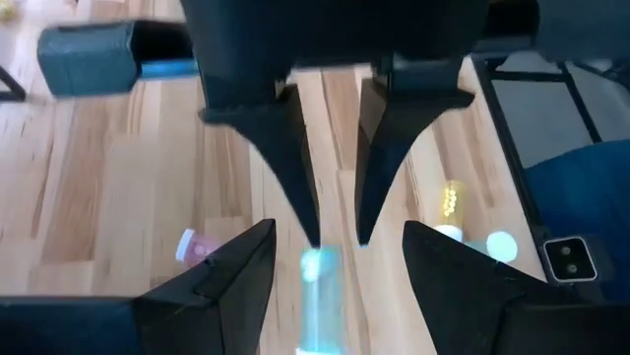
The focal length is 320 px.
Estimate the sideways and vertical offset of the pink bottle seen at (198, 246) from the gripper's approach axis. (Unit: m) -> Aligning the claw with the pink bottle seen at (198, 246) in the gripper's own frame takes 0.114 meters to the left and 0.092 meters down.
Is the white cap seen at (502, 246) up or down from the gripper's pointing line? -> In gripper coordinates, the vertical direction toward the white cap seen at (502, 246) is down.
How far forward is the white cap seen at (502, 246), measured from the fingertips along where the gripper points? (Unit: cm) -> For the fingertips to be even with the white cap seen at (502, 246), the arm must advance 15.4 centimeters.
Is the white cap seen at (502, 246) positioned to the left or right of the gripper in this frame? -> Relative to my fingers, the white cap seen at (502, 246) is on my right.
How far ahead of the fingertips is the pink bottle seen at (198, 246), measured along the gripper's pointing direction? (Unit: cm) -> In the gripper's forward direction, the gap from the tips to the pink bottle seen at (198, 246) measures 14.2 centimeters.
